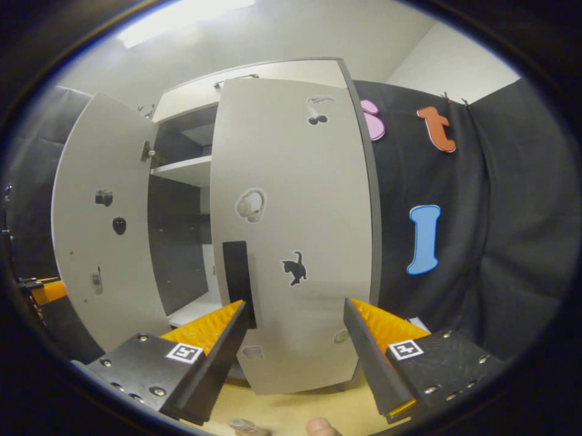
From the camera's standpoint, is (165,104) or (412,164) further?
(412,164)

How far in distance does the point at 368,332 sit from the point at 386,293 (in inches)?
27.73

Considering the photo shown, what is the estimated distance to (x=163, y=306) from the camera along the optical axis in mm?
395

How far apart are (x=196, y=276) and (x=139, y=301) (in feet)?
0.962

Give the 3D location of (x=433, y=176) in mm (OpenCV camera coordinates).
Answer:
(565, -192, 607)

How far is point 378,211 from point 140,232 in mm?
513

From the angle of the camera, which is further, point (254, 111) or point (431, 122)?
point (431, 122)

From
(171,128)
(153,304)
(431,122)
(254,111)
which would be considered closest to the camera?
(254,111)

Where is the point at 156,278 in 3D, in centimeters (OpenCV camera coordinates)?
(-35.3, 17.5, 39.5)

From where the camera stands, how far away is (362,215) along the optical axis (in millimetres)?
319

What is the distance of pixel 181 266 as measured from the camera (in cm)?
52.2

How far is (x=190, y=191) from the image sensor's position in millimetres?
597

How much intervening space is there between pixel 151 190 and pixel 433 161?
0.978 m

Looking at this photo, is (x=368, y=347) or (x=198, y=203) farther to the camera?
(x=198, y=203)

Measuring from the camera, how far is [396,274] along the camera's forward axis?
64.6 cm

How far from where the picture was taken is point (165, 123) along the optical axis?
0.403 meters

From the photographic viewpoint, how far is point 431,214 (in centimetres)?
61.3

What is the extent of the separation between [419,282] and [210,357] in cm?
82.5

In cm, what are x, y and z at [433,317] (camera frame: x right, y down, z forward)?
(66.1, 51.8, 60.8)

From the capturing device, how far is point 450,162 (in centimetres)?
58.7

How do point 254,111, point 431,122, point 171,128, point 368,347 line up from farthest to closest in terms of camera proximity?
1. point 431,122
2. point 171,128
3. point 254,111
4. point 368,347

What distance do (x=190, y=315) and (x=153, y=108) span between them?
716 mm

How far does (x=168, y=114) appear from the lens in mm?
382
